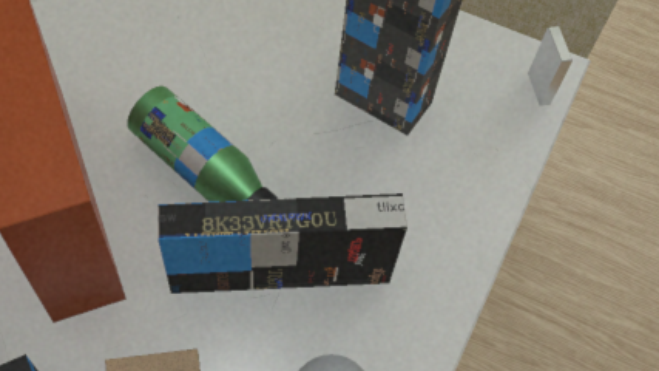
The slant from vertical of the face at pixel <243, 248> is 0°.
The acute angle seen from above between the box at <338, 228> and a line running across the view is 5°.
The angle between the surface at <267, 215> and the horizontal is 0°.
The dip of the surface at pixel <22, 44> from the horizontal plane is 0°.
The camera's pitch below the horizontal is 60°.
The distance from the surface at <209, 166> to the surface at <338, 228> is 5.2 inches.
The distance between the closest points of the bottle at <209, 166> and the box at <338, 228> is 0.7 inches.
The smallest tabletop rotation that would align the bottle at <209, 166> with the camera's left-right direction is 43°.
